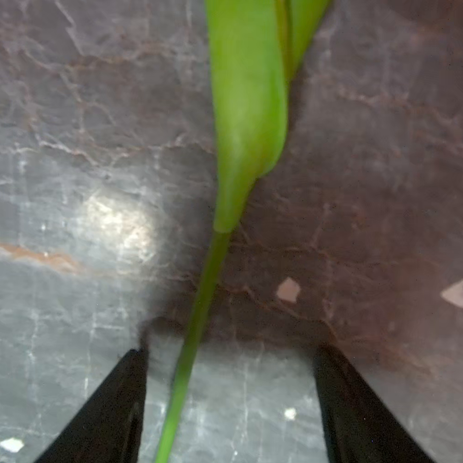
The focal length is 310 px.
1. How far do the fingertips need to slide left or right to match up with the stem at (197,328)? Reply in plain English.
1.0 cm to the left.
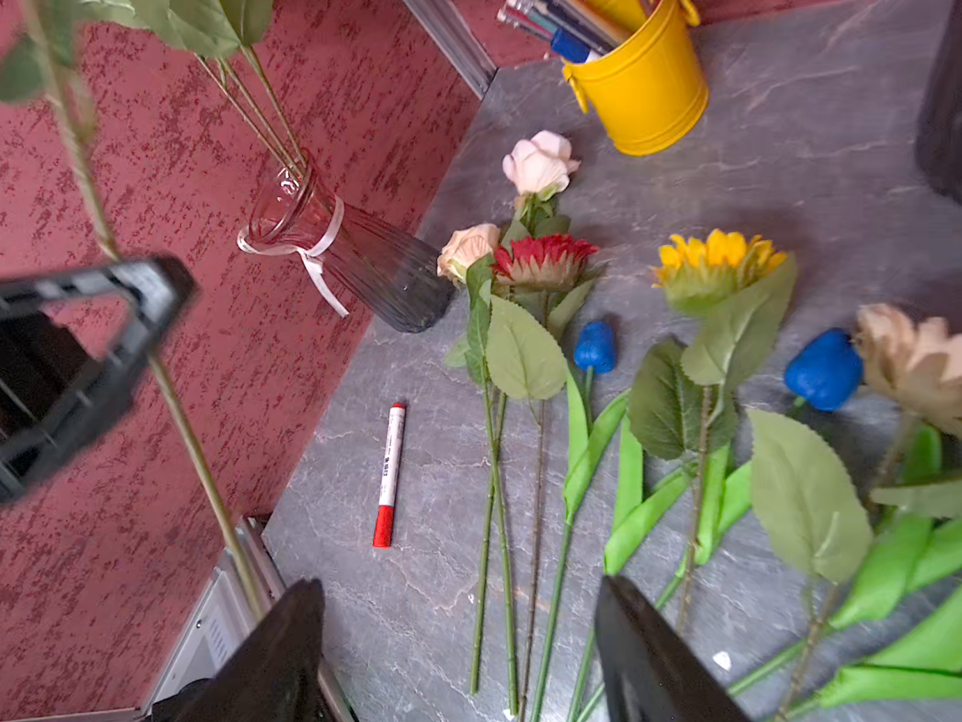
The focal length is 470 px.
2. How far do the fingertips need to slide left or right to match up with the loose flowers at (719,264)? Reply in plain English.
17.3 cm to the right.
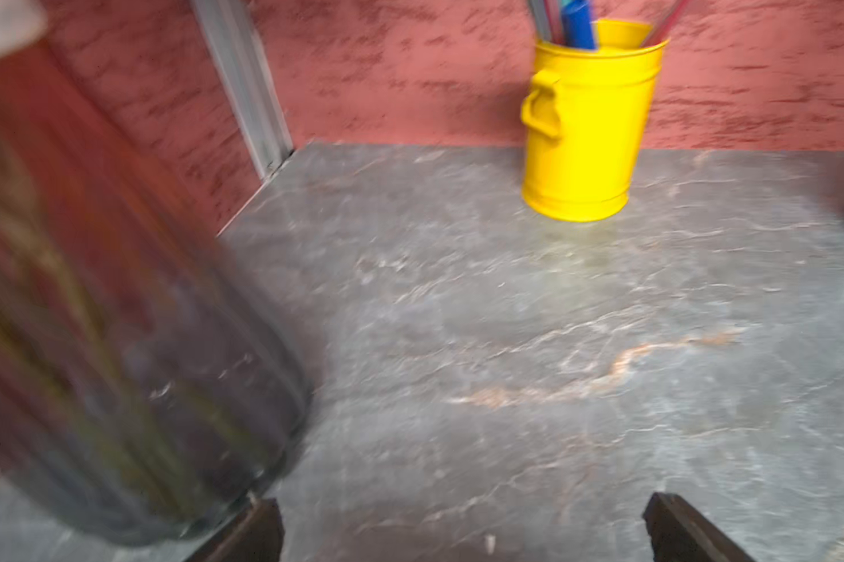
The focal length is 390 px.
3. How far do the fingertips need to slide left or right to match up with the sunflower vase at (98,343)? Reply in plain English.
10.8 cm to the left.
